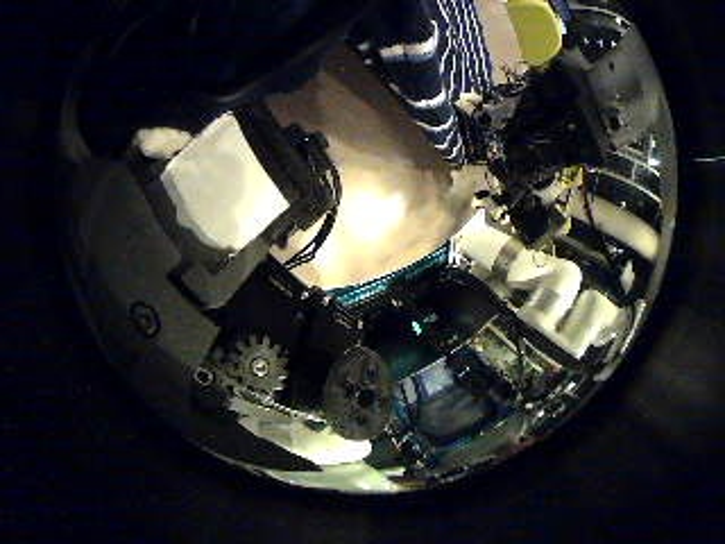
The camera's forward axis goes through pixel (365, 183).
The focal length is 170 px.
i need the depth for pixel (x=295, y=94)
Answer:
15.7 centimeters
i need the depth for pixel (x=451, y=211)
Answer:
28.2 centimeters
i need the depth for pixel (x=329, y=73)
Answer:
16.3 centimeters
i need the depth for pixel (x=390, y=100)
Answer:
19.4 centimeters
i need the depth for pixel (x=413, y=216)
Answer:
25.2 centimeters
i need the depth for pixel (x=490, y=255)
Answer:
30.5 centimeters
